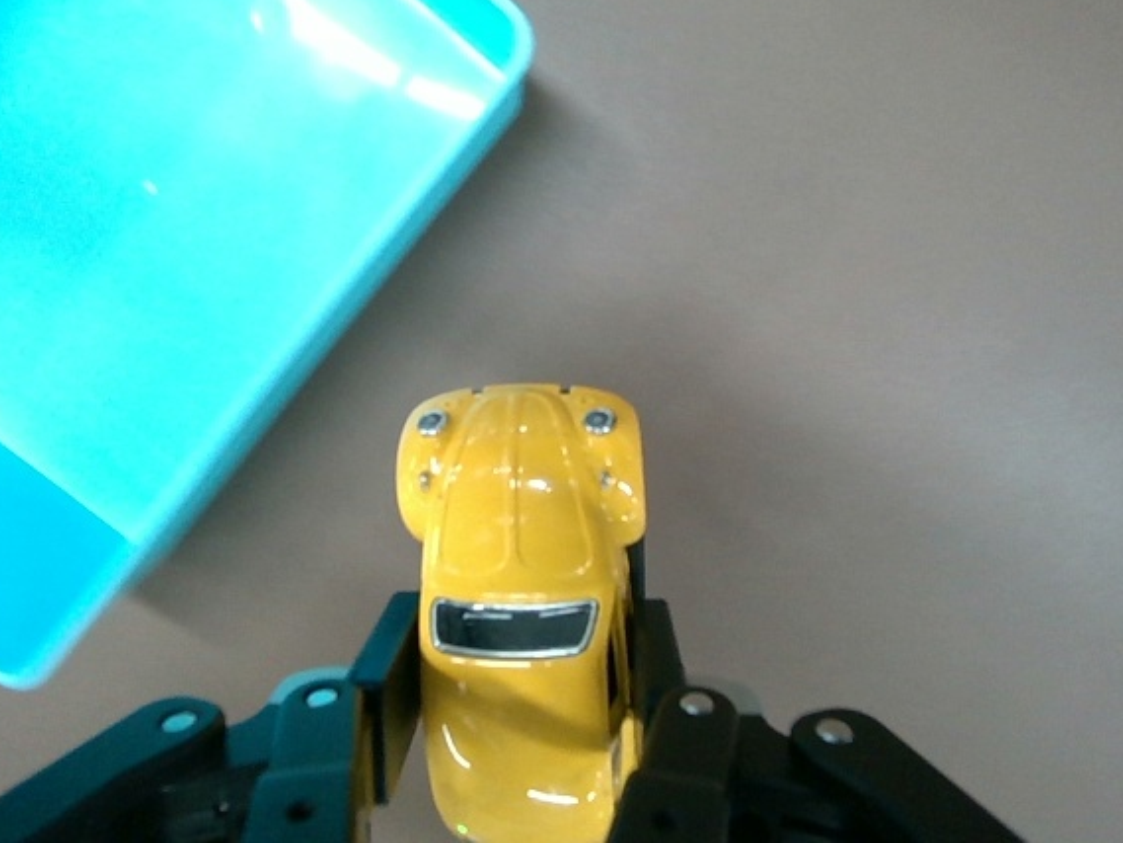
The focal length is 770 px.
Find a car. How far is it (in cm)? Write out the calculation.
Location: (520, 624)
Endpoints: (419, 613), (634, 613)
Apparent size = 634 - 419 = 215 px
Real size ≈ 4.0 cm
Depth = focal length × real size / apparent size = 770 × 4.0 / 215 = 14.3 cm
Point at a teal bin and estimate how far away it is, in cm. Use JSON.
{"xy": [334, 310], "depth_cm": 28.7}
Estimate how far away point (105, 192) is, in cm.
36.0
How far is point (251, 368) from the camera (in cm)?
37.2
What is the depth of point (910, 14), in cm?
34.5
